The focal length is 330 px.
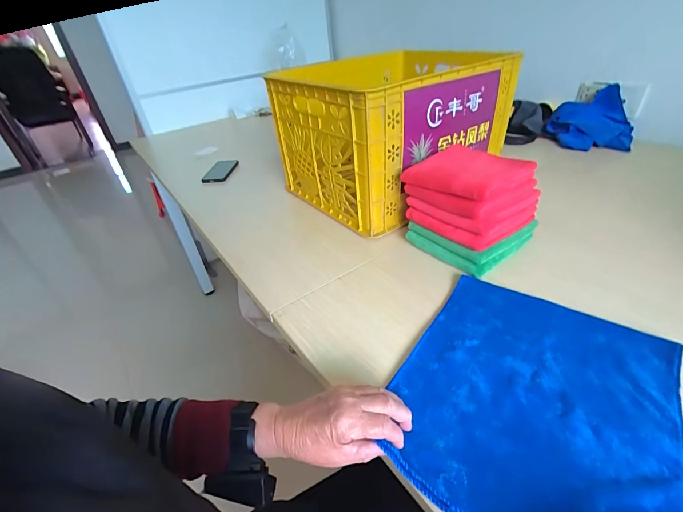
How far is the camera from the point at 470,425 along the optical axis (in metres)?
0.363

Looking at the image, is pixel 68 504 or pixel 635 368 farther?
pixel 635 368

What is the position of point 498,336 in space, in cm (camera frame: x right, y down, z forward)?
(21.5, 11.0, 45.6)

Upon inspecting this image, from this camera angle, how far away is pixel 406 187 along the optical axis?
25.08 inches

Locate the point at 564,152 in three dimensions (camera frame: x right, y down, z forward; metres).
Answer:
(0.719, -0.335, 1.074)

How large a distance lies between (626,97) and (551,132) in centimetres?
26.2

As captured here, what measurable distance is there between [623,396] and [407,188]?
0.431 m

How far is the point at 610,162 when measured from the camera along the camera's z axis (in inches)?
38.13

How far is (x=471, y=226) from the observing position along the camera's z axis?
0.546m

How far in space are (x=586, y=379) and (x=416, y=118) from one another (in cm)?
48.9

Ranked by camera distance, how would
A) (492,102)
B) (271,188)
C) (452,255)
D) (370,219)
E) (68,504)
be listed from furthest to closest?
(271,188)
(492,102)
(370,219)
(452,255)
(68,504)

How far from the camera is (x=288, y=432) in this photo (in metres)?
0.339

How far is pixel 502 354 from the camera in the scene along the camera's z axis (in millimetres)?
433

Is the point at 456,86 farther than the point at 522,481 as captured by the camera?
Yes

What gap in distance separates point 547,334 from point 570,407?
107 millimetres

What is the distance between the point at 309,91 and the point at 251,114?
1.592m

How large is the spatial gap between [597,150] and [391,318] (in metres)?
0.999

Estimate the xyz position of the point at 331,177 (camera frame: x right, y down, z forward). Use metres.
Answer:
(-0.023, -0.173, 0.732)

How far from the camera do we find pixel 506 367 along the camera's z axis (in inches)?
16.43

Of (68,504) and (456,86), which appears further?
(456,86)

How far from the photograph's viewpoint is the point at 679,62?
42.59 inches

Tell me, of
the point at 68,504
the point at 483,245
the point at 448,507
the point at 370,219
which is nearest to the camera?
the point at 68,504

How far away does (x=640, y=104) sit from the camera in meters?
1.126
